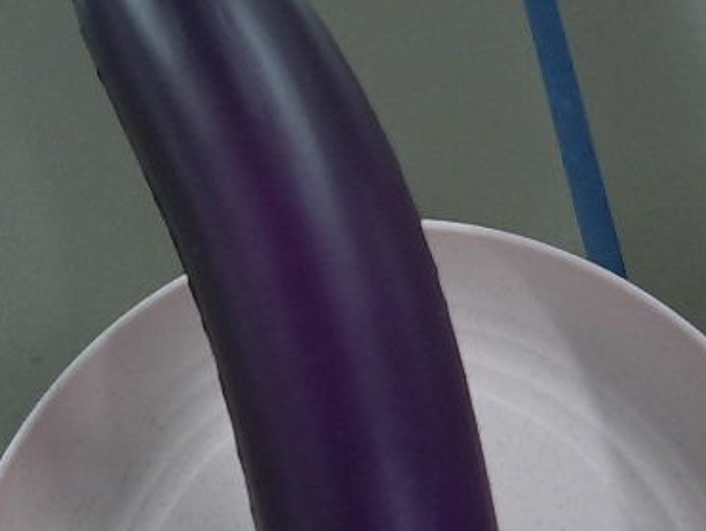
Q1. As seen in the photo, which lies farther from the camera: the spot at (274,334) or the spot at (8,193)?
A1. The spot at (8,193).

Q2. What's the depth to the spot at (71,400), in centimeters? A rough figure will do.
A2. 24 cm.

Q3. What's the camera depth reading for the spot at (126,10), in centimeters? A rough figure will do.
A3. 14 cm.

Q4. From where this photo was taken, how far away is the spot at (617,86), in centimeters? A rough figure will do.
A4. 28 cm.

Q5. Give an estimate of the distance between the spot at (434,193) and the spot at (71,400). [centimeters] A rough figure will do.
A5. 12 cm.

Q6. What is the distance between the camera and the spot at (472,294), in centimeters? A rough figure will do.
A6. 25 cm.

